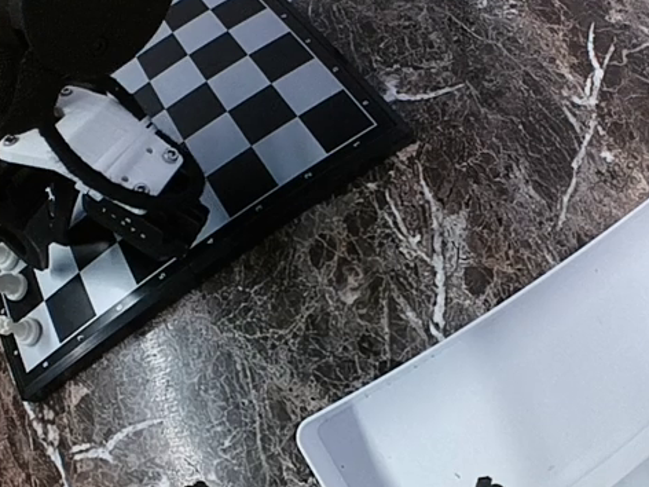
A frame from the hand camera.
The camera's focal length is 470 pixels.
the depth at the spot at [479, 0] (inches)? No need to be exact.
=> The distance between the lens and the spot at [479, 0] is 12 inches.
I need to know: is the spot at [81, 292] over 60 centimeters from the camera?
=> no
